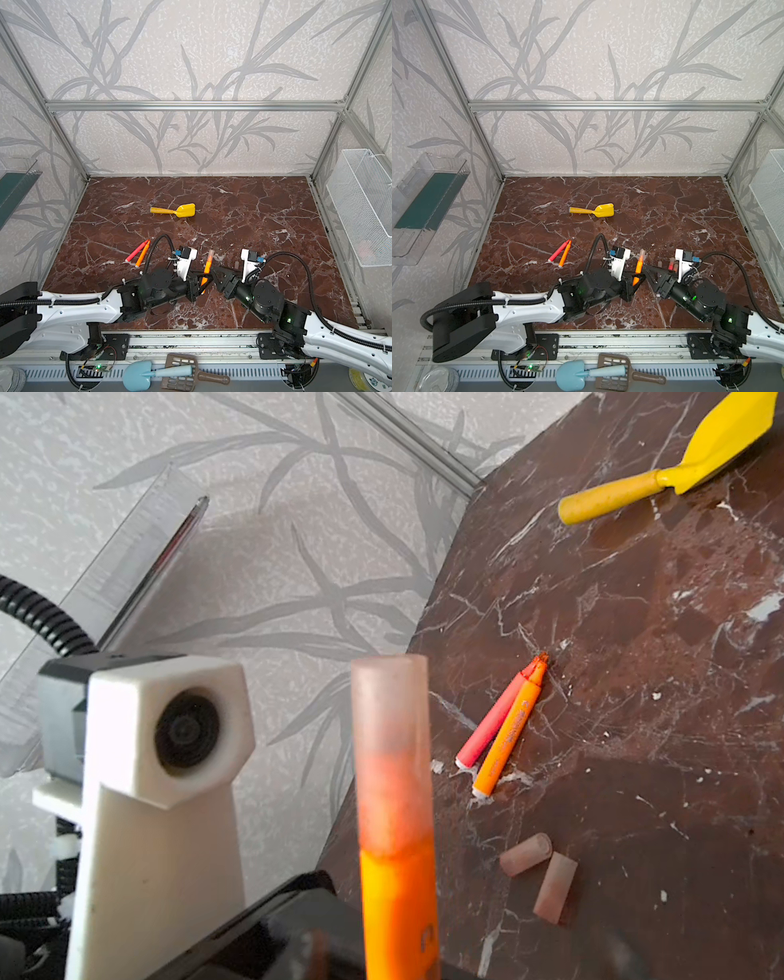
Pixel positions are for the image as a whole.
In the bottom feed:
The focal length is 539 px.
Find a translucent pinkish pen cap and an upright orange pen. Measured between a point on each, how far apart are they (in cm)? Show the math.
Translucent pinkish pen cap: at (390, 741), depth ~ 9.9 cm
Upright orange pen: at (398, 940), depth ~ 10.4 cm
Gap in the image plane ~ 3.7 cm
Depth gap = 10.4 - 9.9 = 0.5 cm
Straight-line distance = sqrt(gap in the image plane**2 + depth gap**2) = sqrt(3.7**2 + 0.5**2) = 3.7 cm
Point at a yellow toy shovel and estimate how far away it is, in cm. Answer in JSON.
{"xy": [701, 450], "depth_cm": 40.9}
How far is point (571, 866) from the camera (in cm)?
32.6
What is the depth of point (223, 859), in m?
0.152
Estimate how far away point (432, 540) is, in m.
0.918
